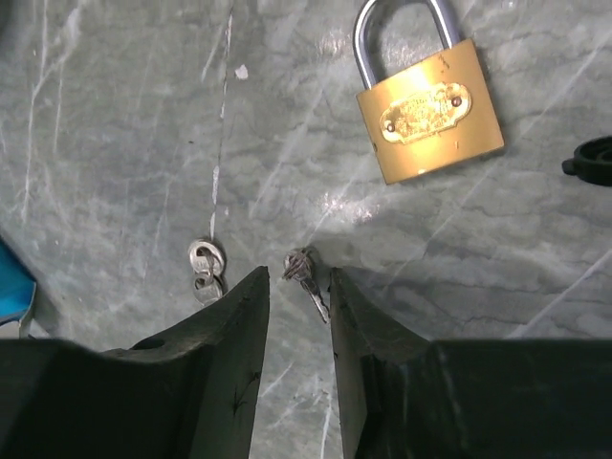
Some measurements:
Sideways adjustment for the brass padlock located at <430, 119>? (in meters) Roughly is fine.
Right: 0.04 meters
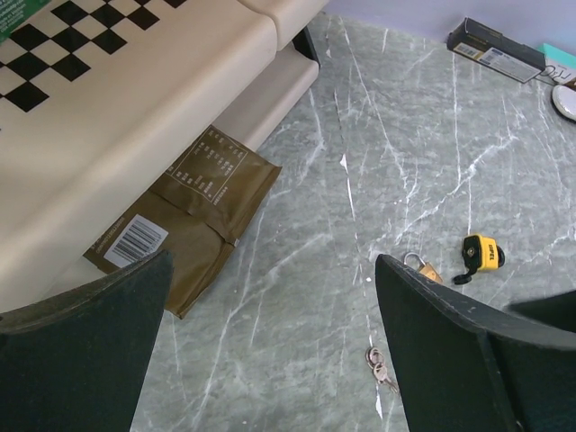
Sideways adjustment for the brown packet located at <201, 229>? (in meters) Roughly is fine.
Left: 0.08 meters
